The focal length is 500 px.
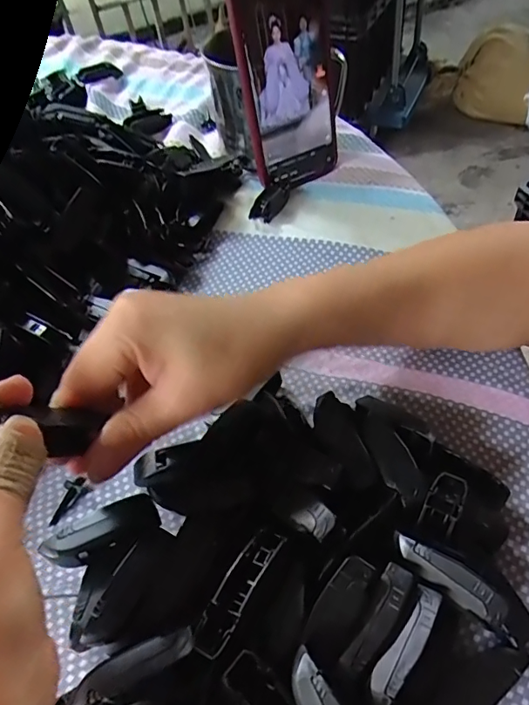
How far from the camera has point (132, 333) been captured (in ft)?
0.700

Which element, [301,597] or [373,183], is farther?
[373,183]

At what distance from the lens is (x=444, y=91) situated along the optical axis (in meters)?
2.138

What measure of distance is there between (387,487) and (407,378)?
0.312 ft

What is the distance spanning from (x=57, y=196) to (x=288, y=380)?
21.8 centimetres

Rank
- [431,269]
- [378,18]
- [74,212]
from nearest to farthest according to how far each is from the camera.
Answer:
[431,269] < [74,212] < [378,18]

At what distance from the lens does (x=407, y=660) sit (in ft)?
0.614

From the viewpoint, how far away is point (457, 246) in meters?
0.282

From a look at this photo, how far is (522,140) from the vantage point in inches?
74.66

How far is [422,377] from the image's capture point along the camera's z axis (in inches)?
12.24

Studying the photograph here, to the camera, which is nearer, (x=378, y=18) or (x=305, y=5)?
(x=305, y=5)

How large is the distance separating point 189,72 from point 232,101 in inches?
7.52

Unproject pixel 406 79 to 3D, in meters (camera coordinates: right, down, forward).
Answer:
(0.565, -1.068, 2.009)

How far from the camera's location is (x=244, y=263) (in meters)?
0.399

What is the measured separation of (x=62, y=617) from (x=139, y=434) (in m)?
0.111

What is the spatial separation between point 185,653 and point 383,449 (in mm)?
130

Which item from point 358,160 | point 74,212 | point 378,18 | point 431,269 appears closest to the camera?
point 431,269

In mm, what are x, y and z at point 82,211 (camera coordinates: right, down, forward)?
(-131, -101, 379)

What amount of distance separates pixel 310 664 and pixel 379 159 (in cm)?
42.4

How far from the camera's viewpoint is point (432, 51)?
90.13 inches

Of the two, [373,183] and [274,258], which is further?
[373,183]

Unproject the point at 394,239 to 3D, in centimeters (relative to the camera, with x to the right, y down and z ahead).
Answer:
(10.4, -8.9, 39.8)
